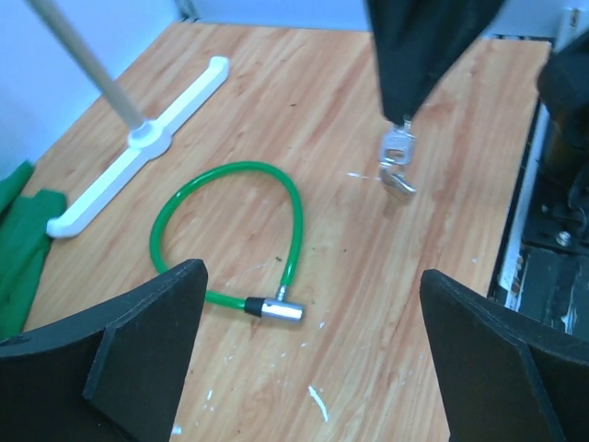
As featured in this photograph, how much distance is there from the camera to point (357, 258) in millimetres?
421

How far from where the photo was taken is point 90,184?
23.90 inches

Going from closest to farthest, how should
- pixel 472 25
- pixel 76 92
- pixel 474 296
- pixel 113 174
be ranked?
1. pixel 474 296
2. pixel 472 25
3. pixel 113 174
4. pixel 76 92

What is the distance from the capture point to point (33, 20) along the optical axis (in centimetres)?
64.8

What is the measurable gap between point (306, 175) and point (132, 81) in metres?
0.44

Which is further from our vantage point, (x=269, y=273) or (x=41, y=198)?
(x=41, y=198)

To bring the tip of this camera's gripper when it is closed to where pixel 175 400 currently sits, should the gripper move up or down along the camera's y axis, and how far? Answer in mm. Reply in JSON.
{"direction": "down", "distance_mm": 34}

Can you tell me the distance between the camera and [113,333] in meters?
0.08

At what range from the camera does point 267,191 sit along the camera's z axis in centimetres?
50.7

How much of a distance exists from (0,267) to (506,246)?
613 mm

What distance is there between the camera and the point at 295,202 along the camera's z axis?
1.474 feet

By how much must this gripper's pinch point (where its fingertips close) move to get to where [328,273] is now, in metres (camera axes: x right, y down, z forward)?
(0.029, 0.035, 0.272)

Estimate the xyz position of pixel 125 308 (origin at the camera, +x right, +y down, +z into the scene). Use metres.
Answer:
(-0.040, 0.021, 0.096)

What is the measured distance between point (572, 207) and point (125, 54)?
80.1 cm

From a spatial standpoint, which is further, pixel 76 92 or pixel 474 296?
pixel 76 92

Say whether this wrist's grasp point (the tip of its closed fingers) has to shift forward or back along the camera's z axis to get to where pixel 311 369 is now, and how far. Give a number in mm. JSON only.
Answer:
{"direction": "forward", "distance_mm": 220}

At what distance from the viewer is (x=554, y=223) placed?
37.9cm

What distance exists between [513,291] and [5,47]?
2.529 feet

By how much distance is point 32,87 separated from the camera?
66.9 cm

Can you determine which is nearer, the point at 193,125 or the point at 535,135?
the point at 535,135

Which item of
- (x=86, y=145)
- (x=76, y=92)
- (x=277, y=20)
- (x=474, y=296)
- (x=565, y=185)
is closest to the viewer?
(x=474, y=296)

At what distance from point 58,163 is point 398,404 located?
24.59 inches

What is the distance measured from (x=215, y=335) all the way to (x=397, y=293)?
19.0cm

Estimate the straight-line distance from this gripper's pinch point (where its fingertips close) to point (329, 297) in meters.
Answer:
0.26

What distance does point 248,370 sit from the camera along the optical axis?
1.261 ft

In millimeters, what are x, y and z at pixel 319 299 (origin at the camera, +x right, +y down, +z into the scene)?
(27, 81, 407)

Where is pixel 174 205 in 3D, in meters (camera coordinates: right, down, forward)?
(-0.157, -0.020, 0.530)
